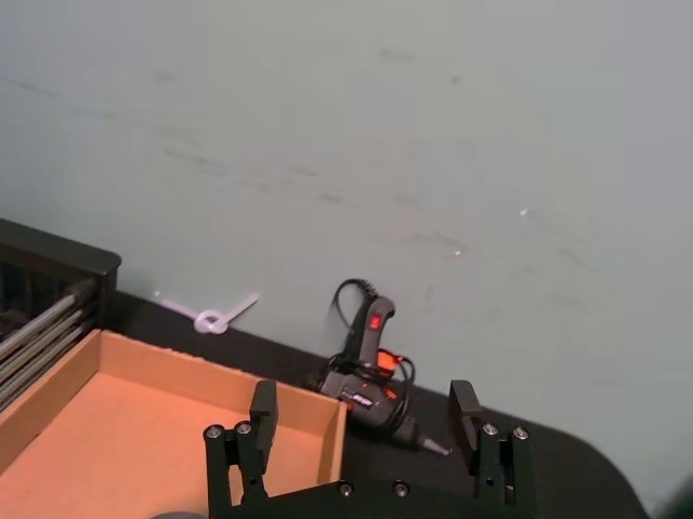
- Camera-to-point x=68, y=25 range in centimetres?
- 33.8 centimetres, roughly.
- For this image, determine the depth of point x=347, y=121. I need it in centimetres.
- It's about 33.8 centimetres away.
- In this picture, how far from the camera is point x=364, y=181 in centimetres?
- That's 35.5 centimetres.
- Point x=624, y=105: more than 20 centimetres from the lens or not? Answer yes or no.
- yes
